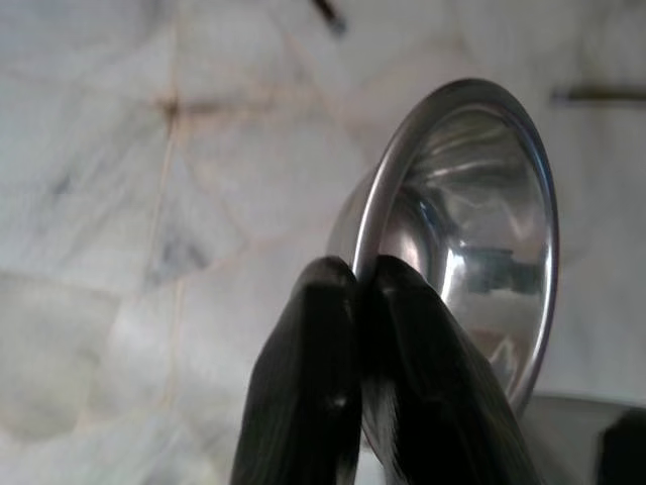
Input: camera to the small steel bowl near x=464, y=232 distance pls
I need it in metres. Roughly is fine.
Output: The camera is 0.18m from the small steel bowl near x=464, y=232.
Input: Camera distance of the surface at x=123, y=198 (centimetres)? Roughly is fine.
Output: It's 67cm away.
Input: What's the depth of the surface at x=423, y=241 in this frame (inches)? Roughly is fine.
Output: Approximately 7in.
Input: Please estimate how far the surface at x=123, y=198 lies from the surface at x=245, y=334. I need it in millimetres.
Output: Estimated: 298mm.
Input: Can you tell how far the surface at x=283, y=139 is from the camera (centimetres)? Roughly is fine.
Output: Its depth is about 67cm.
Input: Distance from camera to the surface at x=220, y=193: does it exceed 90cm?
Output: no
